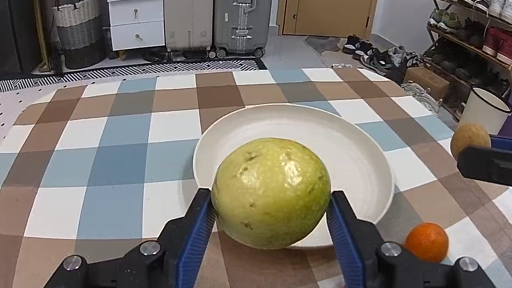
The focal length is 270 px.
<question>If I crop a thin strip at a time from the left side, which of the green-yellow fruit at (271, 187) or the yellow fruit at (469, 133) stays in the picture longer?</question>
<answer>The yellow fruit</answer>
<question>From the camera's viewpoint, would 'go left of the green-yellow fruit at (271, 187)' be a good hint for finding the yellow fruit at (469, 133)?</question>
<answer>No</answer>
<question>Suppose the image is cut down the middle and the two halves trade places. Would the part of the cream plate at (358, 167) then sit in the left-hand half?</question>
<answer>Yes</answer>
